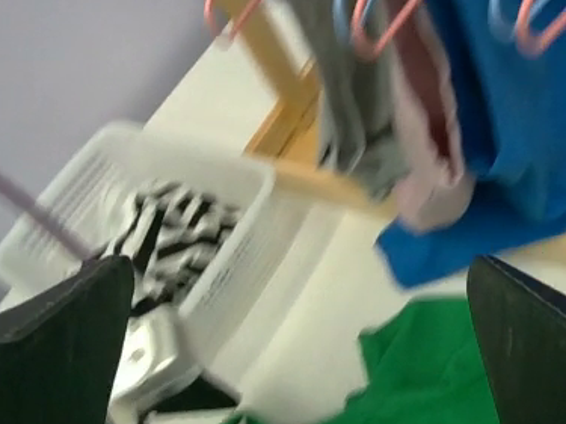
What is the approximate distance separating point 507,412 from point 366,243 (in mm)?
566

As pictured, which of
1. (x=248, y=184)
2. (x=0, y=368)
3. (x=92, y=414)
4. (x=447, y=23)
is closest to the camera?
(x=0, y=368)

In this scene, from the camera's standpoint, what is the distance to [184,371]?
33.2 cm

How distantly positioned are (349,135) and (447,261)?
0.532 feet

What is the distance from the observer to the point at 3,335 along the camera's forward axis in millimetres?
94

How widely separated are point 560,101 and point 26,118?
76.6 centimetres

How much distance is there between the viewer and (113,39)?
0.986 m

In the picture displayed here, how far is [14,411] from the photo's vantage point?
0.300 feet

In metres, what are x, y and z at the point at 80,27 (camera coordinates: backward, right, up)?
(-0.936, -0.321, 0.293)

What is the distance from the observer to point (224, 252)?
24.65 inches

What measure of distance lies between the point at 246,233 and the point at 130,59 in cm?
52.6

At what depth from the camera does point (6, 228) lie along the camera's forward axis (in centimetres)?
93.2

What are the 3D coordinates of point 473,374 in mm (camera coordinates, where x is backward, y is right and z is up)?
(-526, 170, -145)

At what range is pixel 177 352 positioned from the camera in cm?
31.9

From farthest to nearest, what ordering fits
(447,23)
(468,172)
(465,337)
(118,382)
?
(465,337)
(468,172)
(447,23)
(118,382)

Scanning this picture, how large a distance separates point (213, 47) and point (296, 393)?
0.686 m

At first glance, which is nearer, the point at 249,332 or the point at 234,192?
the point at 249,332

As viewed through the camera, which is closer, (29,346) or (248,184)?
(29,346)

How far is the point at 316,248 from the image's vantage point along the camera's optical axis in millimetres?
711

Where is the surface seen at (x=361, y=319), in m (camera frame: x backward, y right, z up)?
(-0.631, 0.084, -0.113)

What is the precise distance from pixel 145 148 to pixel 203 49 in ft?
1.244

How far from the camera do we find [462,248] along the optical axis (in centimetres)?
57.3
